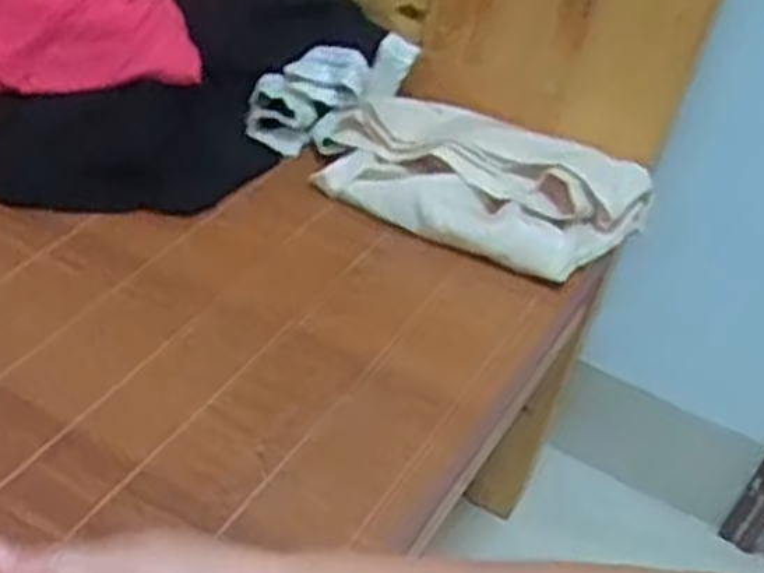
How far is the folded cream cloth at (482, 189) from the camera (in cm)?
81.8
